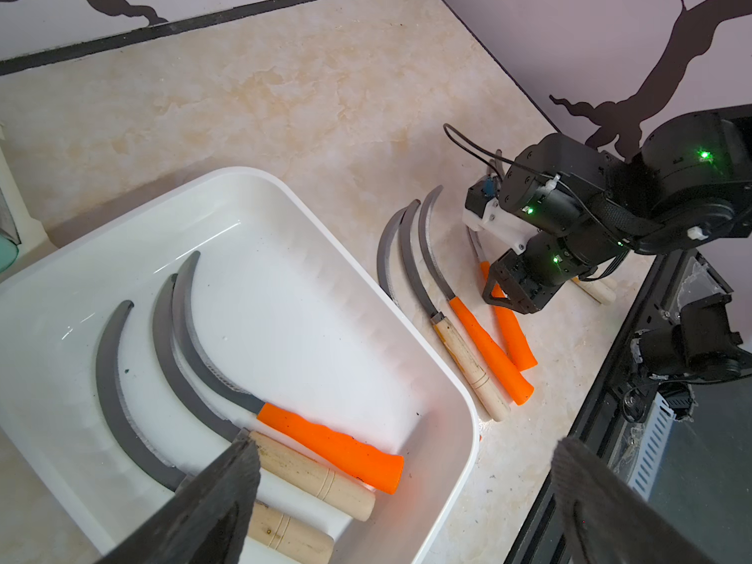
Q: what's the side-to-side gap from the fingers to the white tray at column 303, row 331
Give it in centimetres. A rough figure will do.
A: 10 to the left
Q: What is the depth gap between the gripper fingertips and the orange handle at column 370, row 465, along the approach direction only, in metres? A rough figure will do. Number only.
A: 0.14
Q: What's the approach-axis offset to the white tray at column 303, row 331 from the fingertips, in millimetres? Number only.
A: 228
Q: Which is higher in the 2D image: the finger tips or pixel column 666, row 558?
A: the finger tips
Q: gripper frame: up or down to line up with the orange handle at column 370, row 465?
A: down
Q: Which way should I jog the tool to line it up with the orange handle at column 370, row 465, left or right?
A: left
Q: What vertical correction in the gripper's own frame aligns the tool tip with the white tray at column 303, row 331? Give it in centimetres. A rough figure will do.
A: 13 down
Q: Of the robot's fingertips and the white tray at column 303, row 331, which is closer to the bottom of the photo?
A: the robot's fingertips
